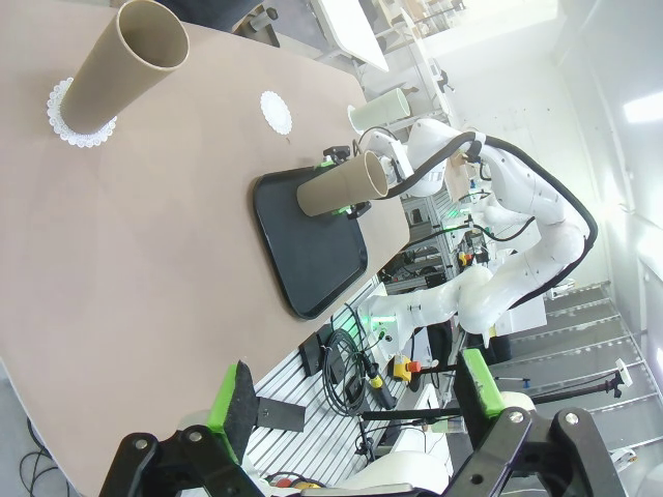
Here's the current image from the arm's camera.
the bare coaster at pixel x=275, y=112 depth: 710 millimeters
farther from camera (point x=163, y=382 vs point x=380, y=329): point x=380, y=329
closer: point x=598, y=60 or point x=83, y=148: point x=83, y=148
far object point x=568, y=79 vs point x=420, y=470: point x=568, y=79
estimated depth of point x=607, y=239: 4112 millimeters
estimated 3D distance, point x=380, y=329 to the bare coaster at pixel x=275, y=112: 721 millimeters
